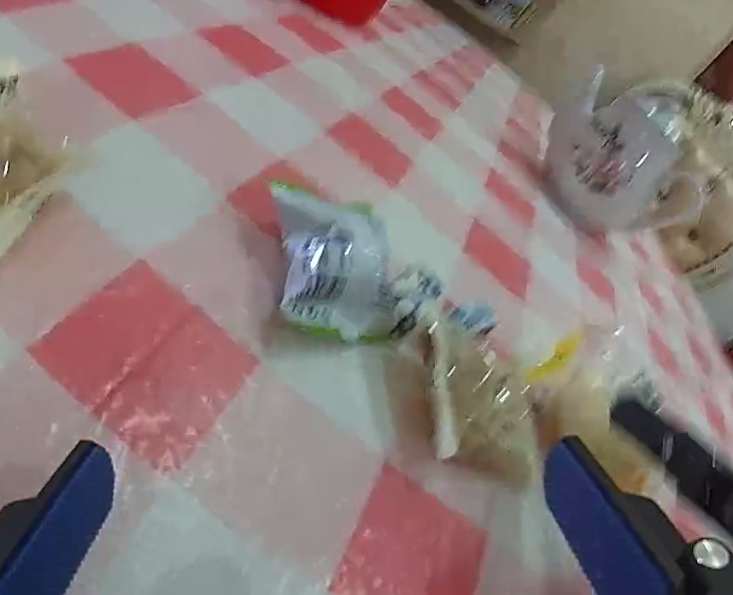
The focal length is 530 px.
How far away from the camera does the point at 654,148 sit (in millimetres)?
448

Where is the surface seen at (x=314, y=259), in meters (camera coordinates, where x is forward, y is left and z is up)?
(0.190, 0.019, 0.014)

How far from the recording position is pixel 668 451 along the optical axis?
7.02 inches

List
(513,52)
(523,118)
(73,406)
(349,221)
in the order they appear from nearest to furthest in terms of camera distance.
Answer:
1. (73,406)
2. (349,221)
3. (523,118)
4. (513,52)

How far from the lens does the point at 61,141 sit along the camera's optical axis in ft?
0.577

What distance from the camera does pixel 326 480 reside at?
0.529 feet

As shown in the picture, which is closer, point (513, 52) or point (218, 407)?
point (218, 407)

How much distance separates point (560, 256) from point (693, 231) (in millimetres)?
963

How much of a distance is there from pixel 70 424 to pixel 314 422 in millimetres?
80

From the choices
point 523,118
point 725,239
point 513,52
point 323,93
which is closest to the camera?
point 323,93

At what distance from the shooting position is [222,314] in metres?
0.177

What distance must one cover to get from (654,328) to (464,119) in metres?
0.287

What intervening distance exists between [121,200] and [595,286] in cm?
39.1

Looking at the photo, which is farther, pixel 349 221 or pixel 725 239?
pixel 725 239

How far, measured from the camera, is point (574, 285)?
402mm

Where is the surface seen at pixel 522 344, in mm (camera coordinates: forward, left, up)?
(291, -89, -27)

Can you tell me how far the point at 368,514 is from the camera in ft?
0.533

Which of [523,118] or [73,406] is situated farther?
[523,118]

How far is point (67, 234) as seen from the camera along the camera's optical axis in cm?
15.4

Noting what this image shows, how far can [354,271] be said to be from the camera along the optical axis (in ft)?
0.633

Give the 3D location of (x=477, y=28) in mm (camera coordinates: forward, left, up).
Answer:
(1190, -288, 677)

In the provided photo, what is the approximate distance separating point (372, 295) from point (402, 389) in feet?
0.132
